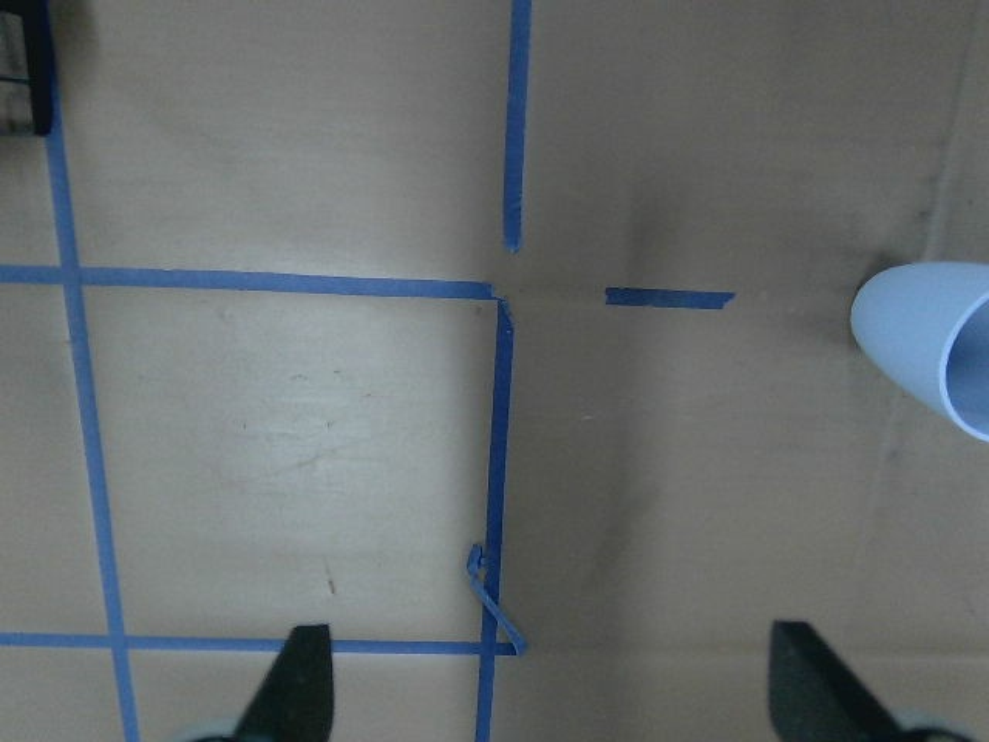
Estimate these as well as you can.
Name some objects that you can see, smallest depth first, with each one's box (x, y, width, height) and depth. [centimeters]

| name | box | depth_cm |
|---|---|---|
| light blue cup | [851, 263, 138, 178] | 33.0 |
| blue tape strip | [502, 0, 30, 252] | 36.3 |
| blue tape strip | [46, 85, 93, 657] | 37.7 |
| blue tape strip | [0, 264, 63, 20] | 38.9 |
| blue tape strip | [82, 267, 412, 33] | 39.4 |
| blue tape strip | [606, 288, 130, 21] | 40.4 |
| blue tape strip | [476, 300, 39, 442] | 40.8 |
| blue tape strip | [0, 632, 111, 17] | 45.7 |
| blue tape strip | [128, 637, 387, 18] | 46.2 |

